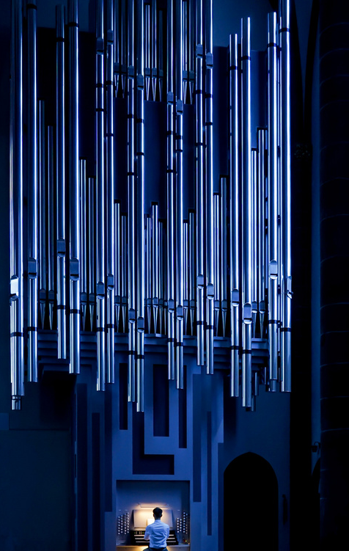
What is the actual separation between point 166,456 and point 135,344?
107 inches

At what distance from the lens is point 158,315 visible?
18.0 metres

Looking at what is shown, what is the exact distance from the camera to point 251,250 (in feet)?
59.8

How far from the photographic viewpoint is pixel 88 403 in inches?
715

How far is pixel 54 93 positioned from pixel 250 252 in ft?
15.1

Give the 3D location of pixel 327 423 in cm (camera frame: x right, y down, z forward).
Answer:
(157, 152, 1015)

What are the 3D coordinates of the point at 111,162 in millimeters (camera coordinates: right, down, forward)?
(-1128, -2006, 17632)

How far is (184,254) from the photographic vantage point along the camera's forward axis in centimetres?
1816

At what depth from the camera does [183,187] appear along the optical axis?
18.2 metres

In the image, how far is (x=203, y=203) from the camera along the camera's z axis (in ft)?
59.4

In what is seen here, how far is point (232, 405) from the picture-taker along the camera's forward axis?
2027cm

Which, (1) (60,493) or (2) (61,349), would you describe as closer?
(2) (61,349)

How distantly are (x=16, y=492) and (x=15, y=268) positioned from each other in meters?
5.25

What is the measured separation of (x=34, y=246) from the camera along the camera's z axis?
56.4 ft

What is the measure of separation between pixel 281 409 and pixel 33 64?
8.63 metres

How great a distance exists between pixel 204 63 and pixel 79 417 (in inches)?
271

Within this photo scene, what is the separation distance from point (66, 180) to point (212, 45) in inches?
144

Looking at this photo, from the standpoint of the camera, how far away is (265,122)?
18.9 metres

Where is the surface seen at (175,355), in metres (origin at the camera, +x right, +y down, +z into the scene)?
(0.02, 1.41, 17.40)

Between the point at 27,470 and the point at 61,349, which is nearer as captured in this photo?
the point at 61,349
